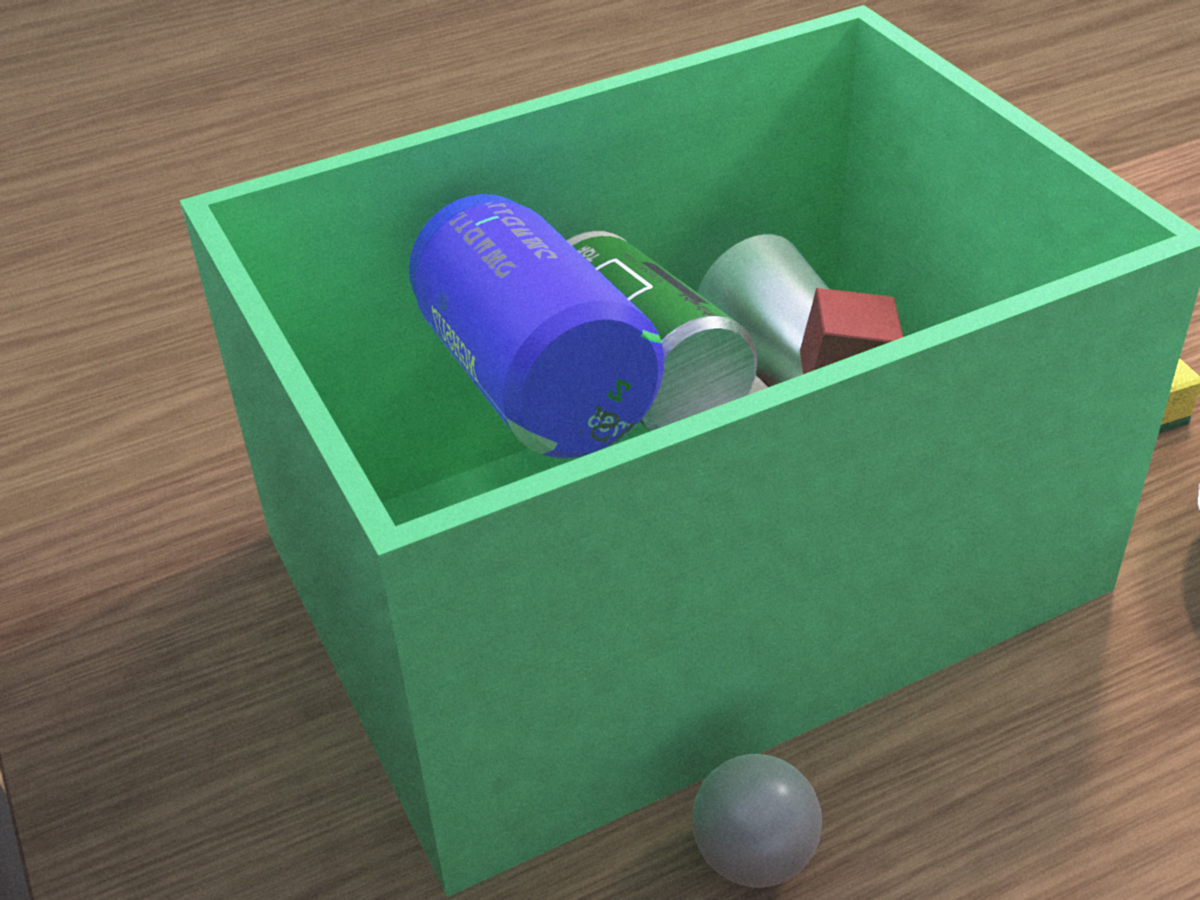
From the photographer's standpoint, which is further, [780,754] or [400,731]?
[780,754]

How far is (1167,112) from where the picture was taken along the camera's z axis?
8.584 feet

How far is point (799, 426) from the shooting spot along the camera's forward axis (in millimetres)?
582

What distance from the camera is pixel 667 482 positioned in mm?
566

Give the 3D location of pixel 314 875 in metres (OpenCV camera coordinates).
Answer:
(-0.129, 0.193, 0.676)

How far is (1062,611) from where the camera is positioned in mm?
772

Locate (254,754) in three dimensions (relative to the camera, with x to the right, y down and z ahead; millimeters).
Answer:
(-168, 148, 727)

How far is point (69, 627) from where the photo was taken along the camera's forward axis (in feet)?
2.604

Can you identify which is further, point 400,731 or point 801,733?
point 801,733

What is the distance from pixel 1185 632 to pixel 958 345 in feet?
0.859

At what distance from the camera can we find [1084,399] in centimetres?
66.4

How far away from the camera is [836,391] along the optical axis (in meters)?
0.580

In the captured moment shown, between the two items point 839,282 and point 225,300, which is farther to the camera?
point 839,282

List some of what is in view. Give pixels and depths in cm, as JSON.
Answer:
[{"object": "jar", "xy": [535, 326], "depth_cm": 62.5}]

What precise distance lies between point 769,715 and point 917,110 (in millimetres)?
325

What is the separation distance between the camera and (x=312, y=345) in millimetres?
764

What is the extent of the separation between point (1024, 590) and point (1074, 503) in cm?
5.5

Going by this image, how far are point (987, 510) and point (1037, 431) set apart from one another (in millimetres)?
44
